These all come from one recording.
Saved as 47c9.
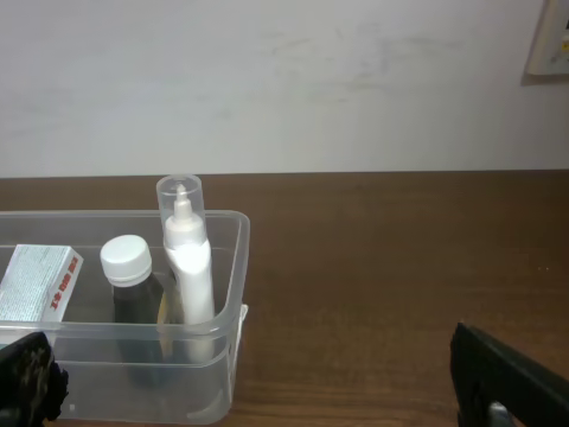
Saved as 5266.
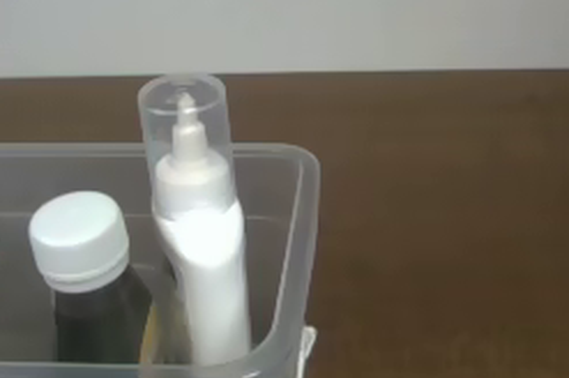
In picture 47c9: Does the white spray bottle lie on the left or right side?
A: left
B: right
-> A
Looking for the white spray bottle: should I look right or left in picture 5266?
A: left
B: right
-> A
